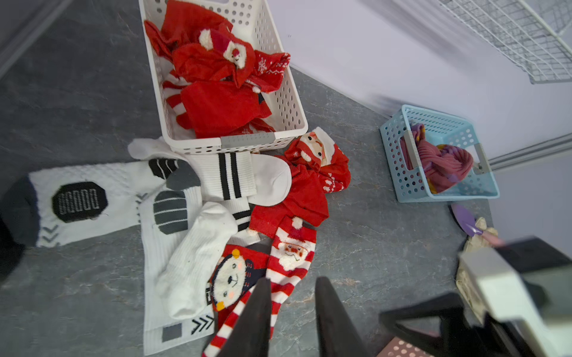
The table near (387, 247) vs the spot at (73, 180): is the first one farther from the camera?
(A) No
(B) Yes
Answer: (B) Yes
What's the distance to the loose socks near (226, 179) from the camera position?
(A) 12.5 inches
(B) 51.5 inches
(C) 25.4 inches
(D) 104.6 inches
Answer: (A) 12.5 inches
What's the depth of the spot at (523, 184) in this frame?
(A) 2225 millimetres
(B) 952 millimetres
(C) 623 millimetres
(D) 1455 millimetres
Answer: (C) 623 millimetres
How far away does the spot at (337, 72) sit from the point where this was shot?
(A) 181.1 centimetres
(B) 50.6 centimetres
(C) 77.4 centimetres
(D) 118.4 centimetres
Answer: (B) 50.6 centimetres
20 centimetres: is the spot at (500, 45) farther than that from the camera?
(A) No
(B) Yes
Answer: (B) Yes
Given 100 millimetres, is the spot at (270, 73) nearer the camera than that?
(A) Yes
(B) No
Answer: (B) No
